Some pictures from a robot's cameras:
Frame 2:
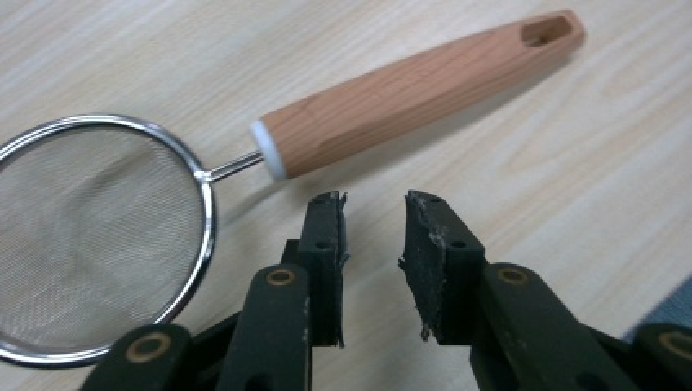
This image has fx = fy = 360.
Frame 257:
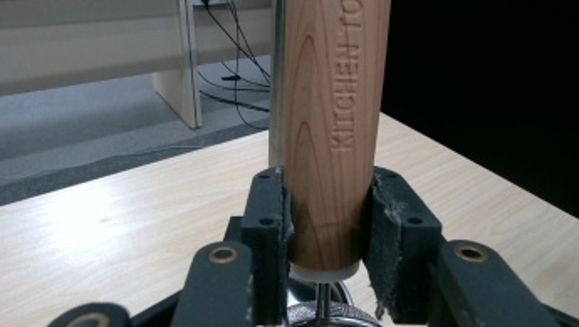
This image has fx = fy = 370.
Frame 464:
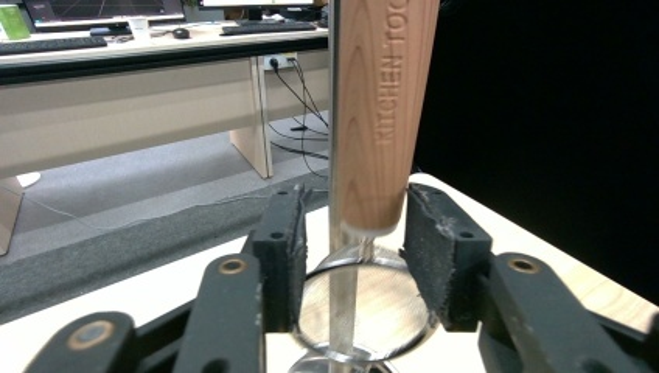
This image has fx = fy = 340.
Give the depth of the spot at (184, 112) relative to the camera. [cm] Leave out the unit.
150.4
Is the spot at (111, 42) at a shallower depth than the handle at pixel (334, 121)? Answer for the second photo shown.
no
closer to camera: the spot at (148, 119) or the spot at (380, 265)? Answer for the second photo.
spot at (380, 265)
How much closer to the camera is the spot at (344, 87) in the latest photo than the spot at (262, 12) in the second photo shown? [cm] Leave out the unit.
167.9
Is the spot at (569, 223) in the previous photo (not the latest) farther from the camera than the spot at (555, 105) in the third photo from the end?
yes
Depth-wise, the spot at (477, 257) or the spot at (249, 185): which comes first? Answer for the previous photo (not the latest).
spot at (477, 257)
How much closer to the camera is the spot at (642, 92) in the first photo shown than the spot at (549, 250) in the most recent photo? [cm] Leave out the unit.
34.6
